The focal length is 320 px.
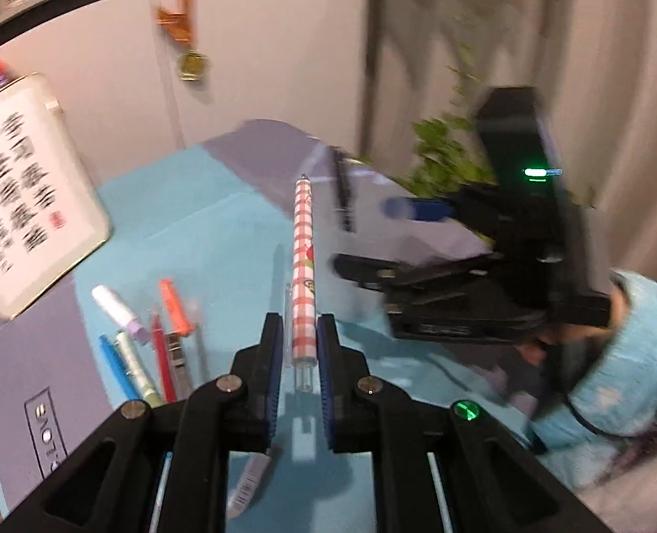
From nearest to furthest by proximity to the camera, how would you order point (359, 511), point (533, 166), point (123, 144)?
point (533, 166), point (359, 511), point (123, 144)

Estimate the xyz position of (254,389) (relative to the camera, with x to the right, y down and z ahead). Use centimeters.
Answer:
(-1.9, 3.3, 7.7)

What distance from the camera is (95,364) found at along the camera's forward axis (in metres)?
0.21

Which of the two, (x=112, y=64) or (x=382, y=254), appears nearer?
(x=382, y=254)

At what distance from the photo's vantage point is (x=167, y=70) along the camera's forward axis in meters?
0.47

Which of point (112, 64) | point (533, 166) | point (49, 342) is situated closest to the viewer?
point (533, 166)

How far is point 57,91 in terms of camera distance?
0.34 metres

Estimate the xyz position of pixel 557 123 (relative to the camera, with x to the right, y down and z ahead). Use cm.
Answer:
(50.6, -29.3, 48.9)

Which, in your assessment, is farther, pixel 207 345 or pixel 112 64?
pixel 112 64

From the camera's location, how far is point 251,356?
93 millimetres

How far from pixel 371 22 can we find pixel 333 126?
33.8cm

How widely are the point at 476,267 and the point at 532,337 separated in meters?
0.05

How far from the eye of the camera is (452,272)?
15.6 cm

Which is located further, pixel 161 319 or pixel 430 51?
pixel 430 51

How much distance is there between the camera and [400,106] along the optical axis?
0.85 m

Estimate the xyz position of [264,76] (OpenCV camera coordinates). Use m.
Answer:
(-0.141, -0.438, 0.617)

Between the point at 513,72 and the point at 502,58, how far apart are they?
0.04 metres

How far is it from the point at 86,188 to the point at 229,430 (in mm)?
354

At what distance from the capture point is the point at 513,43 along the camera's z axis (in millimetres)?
468

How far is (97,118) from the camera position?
0.44 meters

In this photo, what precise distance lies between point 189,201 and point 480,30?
2.340 feet

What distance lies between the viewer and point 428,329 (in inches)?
5.67

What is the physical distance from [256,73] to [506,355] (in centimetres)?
70.5
